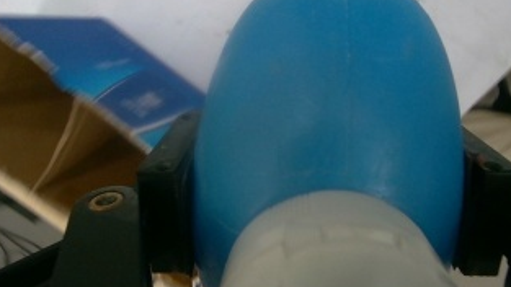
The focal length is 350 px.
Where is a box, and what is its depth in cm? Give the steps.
Location: (53, 110)
Edges: (0, 173), (110, 26)
Size in pixels = √((110 − 0)² + (173 − 26)²) = 184 px
Physical size ≈ 18.3 cm
Depth = focal length × physical size ÷ size in pixels = 350 × 18.3 ÷ 184 = 34.8 cm
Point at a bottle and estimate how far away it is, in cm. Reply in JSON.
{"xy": [330, 116], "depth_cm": 7.1}
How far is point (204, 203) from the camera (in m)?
0.075
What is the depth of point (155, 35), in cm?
40.5
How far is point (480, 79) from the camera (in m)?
0.383
